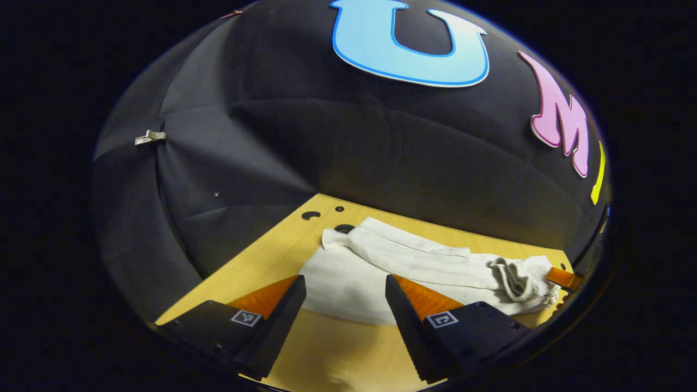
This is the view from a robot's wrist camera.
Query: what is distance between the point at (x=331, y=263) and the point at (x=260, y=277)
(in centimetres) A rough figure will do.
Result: approx. 12cm
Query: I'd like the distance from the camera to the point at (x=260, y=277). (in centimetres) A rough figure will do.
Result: approx. 21cm
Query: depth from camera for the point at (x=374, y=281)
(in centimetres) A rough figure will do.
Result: approx. 24cm
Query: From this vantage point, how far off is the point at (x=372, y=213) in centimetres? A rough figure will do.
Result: approx. 43cm
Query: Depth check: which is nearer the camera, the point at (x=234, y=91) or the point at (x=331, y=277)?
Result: the point at (x=331, y=277)
